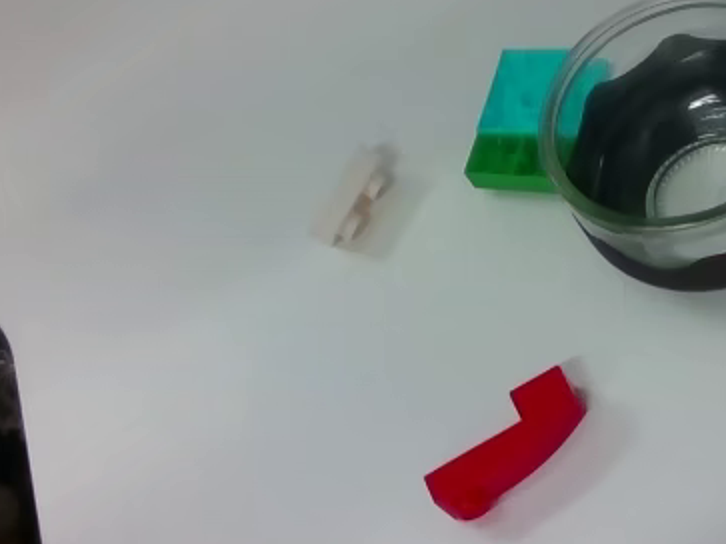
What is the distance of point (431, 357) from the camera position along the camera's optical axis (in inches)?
14.43

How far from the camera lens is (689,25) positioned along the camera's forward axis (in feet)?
1.12

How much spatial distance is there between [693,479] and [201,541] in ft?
0.49

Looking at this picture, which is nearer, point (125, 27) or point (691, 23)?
point (691, 23)

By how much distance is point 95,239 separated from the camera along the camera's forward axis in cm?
46.0

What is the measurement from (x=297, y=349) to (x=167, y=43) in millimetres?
167

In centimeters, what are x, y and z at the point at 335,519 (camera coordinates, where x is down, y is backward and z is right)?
(7.2, -35.6, -0.8)

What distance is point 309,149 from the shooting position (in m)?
0.43

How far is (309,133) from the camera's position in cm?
43.5

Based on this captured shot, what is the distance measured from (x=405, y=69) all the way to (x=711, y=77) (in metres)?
0.12

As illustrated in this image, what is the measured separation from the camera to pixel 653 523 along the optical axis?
12.24 inches

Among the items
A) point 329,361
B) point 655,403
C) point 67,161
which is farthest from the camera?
point 67,161

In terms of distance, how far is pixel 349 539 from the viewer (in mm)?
351

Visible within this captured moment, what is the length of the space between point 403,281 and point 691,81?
0.354 feet

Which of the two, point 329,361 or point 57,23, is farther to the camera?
point 57,23

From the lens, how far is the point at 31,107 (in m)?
0.52

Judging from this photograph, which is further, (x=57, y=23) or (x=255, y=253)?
(x=57, y=23)

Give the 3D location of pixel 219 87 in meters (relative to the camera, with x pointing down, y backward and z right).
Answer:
(-0.071, -0.469, -0.055)

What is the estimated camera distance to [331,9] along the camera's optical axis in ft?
1.51

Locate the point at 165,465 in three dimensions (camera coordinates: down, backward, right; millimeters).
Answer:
(62, -394, -63)

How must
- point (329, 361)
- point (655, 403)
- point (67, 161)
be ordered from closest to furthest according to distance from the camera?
point (655, 403)
point (329, 361)
point (67, 161)

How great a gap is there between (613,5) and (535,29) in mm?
28

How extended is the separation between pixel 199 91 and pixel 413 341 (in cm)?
15.7
